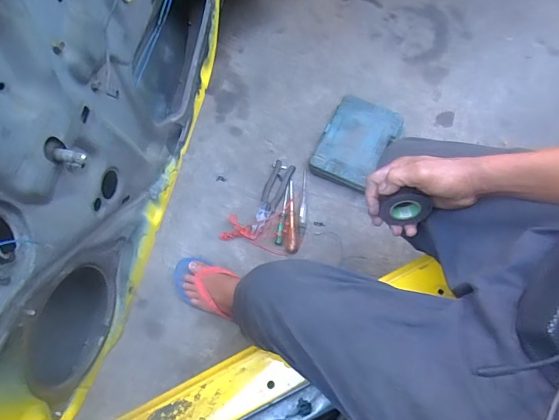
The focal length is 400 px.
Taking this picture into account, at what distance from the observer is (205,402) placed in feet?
1.901

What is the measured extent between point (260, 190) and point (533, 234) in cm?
69.5

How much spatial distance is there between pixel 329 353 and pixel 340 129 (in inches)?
28.41

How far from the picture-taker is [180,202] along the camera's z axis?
1.043 metres

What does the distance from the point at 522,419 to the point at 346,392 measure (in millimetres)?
148

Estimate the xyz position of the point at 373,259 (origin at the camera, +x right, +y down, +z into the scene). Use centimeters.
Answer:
(22.3, 11.6, 94.7)

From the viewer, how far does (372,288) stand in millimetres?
432

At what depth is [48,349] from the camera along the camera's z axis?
585mm

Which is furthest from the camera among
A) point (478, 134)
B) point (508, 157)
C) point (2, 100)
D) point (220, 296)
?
point (478, 134)

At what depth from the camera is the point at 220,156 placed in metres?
1.079

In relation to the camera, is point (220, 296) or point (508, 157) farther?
point (220, 296)

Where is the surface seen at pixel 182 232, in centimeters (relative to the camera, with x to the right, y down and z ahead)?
(-24.2, 5.6, 100.5)

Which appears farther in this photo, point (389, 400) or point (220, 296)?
point (220, 296)

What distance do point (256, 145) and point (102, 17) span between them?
63.8 centimetres

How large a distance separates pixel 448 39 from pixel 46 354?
4.075ft

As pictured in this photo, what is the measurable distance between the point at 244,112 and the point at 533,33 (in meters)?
0.875

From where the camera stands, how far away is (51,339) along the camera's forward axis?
1.937ft

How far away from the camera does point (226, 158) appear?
1078mm

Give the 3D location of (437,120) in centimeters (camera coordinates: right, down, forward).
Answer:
(42.7, -24.4, 108.8)

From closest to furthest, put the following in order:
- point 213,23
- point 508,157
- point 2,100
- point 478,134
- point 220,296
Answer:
point 2,100, point 508,157, point 213,23, point 220,296, point 478,134

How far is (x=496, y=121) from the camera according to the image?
1.065 meters

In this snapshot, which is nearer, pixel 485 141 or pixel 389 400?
pixel 389 400

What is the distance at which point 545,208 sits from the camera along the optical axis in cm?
42.9
